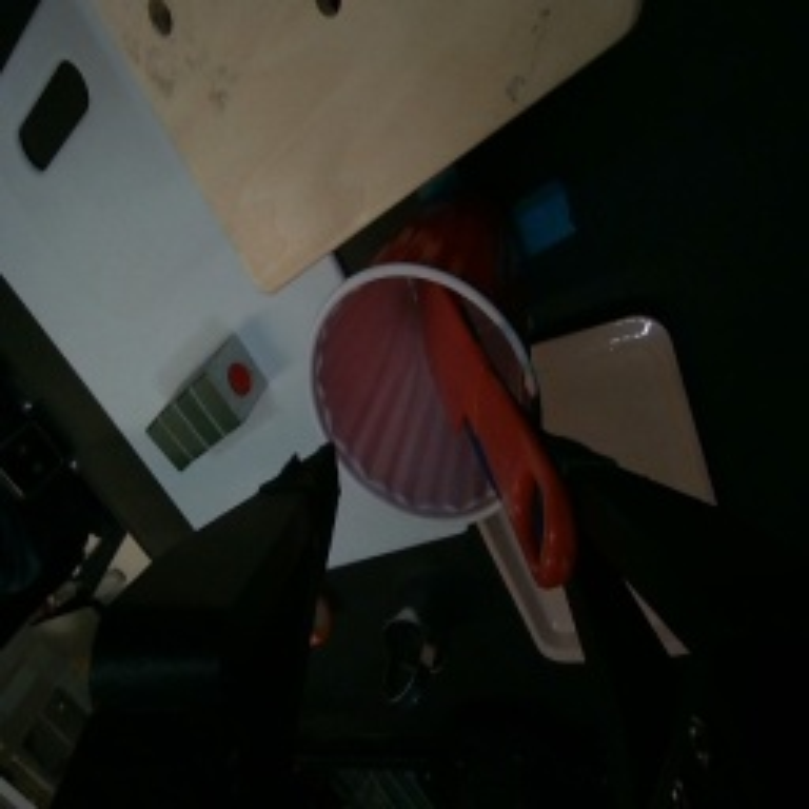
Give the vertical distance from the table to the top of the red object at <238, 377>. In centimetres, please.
2.5 centimeters
